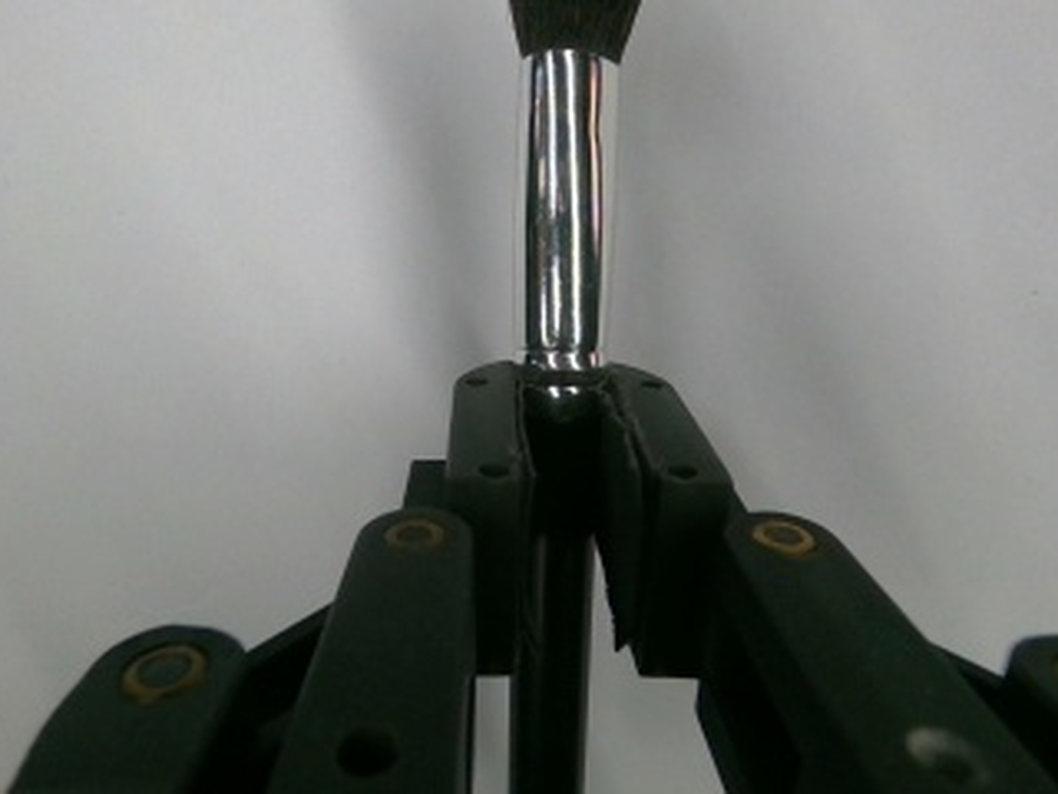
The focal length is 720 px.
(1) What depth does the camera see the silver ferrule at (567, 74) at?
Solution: Maybe 0.08 meters.
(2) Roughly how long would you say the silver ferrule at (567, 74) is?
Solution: About 0.04 meters, I think.
